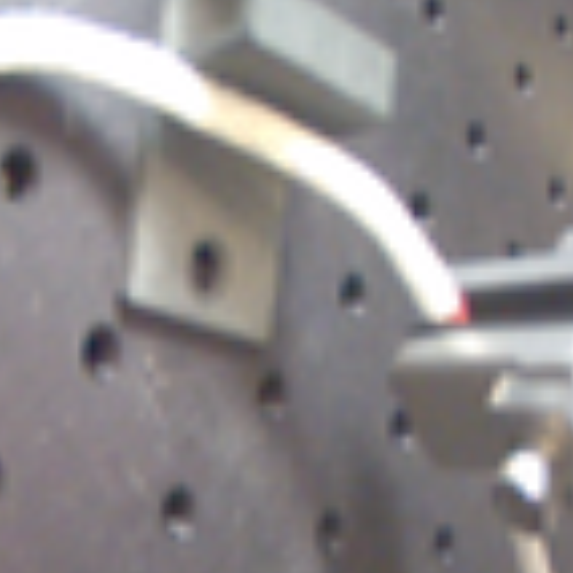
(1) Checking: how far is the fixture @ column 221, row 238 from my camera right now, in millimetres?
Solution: 139
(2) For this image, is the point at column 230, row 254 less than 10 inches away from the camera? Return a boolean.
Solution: true
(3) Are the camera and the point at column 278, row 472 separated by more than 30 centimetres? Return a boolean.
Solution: false
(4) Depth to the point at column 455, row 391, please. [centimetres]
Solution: 12.6
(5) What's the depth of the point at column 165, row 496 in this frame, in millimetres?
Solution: 141
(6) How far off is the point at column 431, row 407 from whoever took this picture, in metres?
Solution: 0.133
